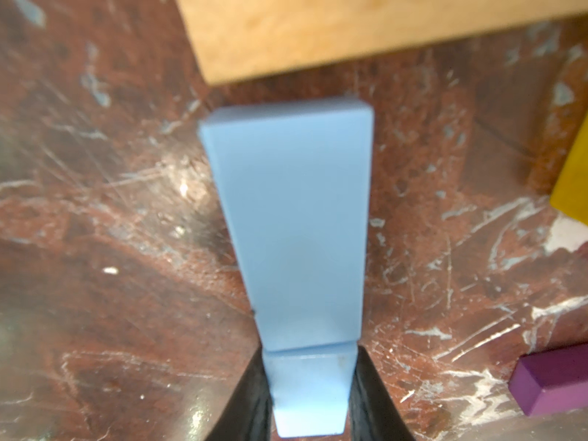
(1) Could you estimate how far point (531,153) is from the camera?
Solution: 5.9 centimetres
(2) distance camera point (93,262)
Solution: 7.4 centimetres
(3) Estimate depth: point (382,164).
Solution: 6.0 centimetres
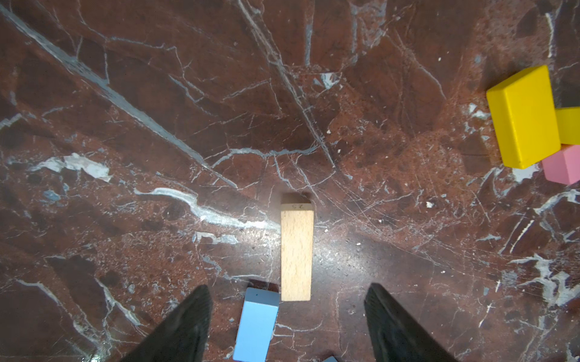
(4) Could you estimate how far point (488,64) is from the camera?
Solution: 14.3 centimetres
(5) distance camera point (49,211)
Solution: 15.7 centimetres
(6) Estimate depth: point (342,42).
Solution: 13.6 centimetres
